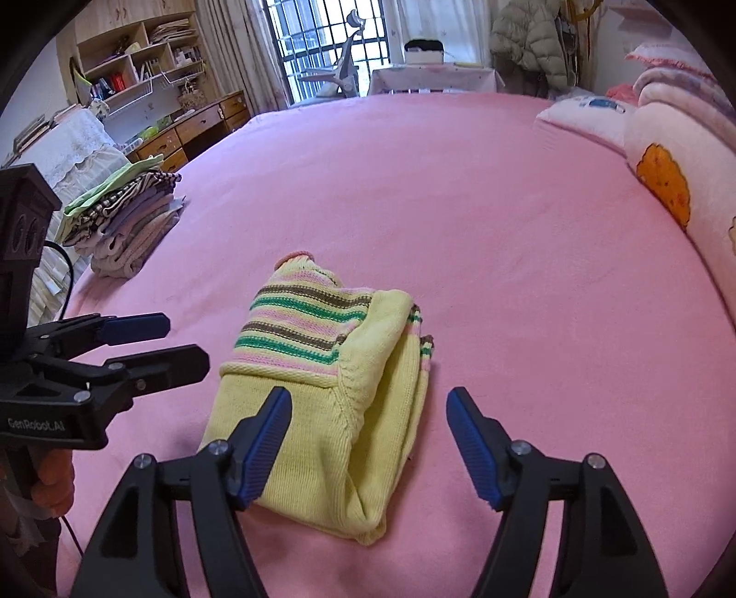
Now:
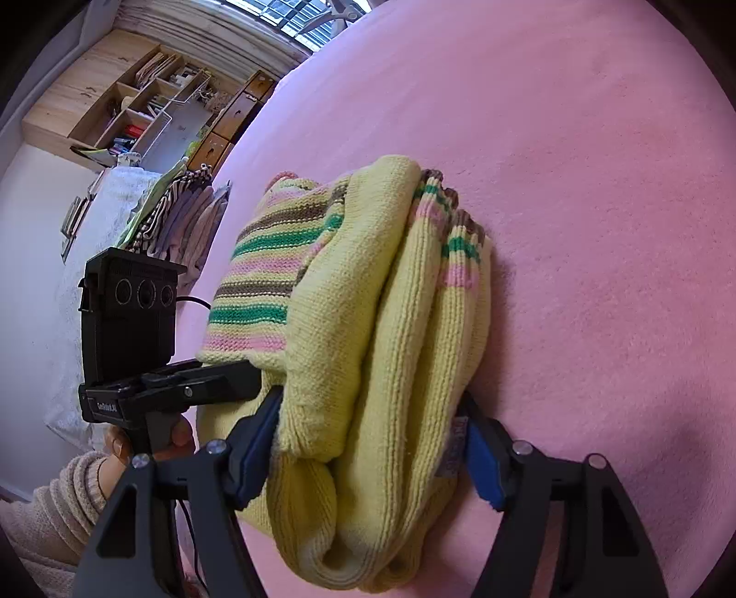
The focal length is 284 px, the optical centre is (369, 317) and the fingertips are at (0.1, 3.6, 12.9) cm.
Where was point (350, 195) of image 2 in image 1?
[373, 304]
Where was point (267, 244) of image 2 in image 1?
[298, 307]
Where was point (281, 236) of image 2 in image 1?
[310, 306]
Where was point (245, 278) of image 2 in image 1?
[278, 323]
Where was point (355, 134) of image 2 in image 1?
[345, 238]
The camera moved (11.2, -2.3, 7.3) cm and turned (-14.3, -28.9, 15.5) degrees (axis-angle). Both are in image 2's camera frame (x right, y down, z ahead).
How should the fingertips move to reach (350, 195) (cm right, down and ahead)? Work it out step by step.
Same point in image 1: (373, 304)
Lens distortion: small
Corrected for the turn = (373, 304) rotated by (14.3, 28.9, -15.5) degrees = (518, 199)
Shift in x = 518 - 350 = 168 px
Pixels from centre = 518 - 369 = 149 px
Depth = (focal length * move right - pixels from centre * move ahead) / shift = (284 * 11.2 - 149 * 7.3) / 168 = (3180.8 - 1087.7) / 168 = 2093.1 / 168 = 12.5 cm
Right of the camera ~ -0.9 cm
Down from the camera ~ -5.7 cm
From the fingertips = (right, down, depth) - fingertips = (-0.9, -5.7, 12.5) - (0.1, 3.6, 12.9) = (-1.0, -9.3, -0.4) cm
Between the fingers? no
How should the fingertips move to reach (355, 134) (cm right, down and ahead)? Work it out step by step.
Same point in image 1: (345, 238)
Lens distortion: significant, but it mostly cancels in the depth
Corrected for the turn = (345, 238) rotated by (14.3, 28.9, -15.5) degrees = (464, 134)
Shift in x = 464 - 355 = 109 px
Pixels from centre = 464 - 369 = 95 px
Depth = (focal length * move right - pixels from centre * move ahead) / shift = (284 * 11.2 - 95 * 7.3) / 109 = (3180.8 - 693.5) / 109 = 2487.3 / 109 = 22.8 cm
Right of the camera ~ -1.3 cm
Down from the camera ~ -17.4 cm
From the fingertips = (right, down, depth) - fingertips = (-1.3, -17.4, 22.8) - (0.1, 3.6, 12.9) = (-1.4, -21.0, 9.9) cm
Between the fingers? no
